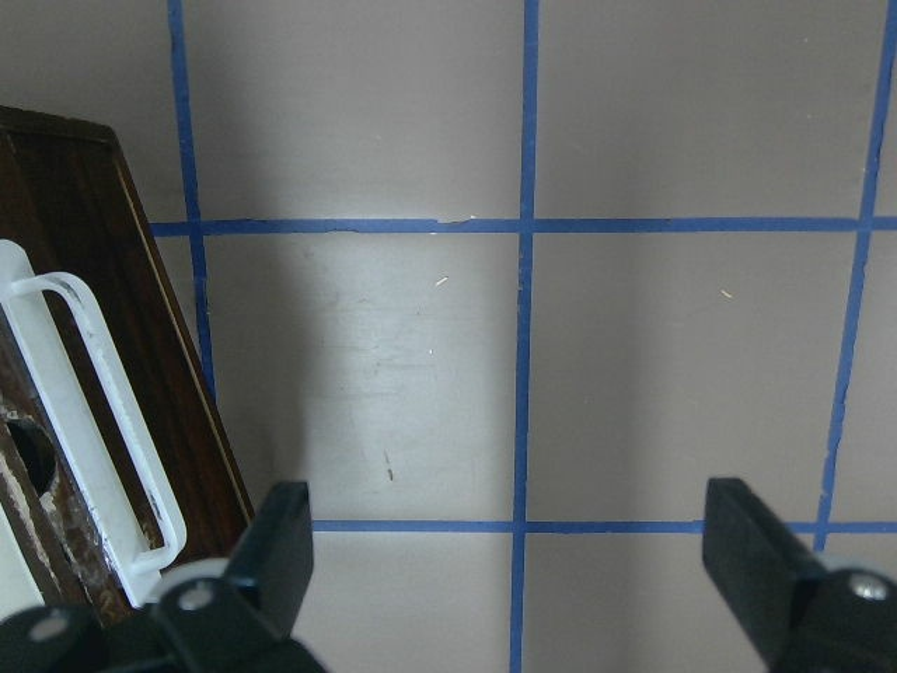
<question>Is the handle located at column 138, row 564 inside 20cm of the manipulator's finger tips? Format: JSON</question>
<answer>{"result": false}</answer>
